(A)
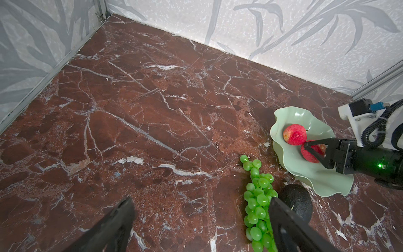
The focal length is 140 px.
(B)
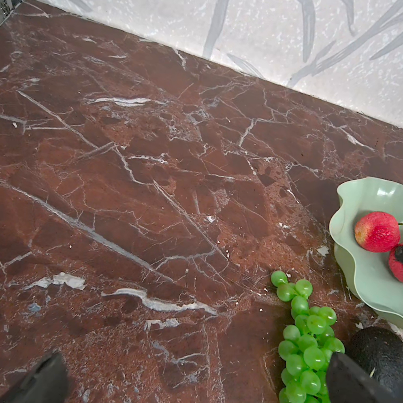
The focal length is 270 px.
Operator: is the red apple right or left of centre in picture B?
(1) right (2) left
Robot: 1
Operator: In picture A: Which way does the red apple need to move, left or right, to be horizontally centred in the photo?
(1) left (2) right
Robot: 1
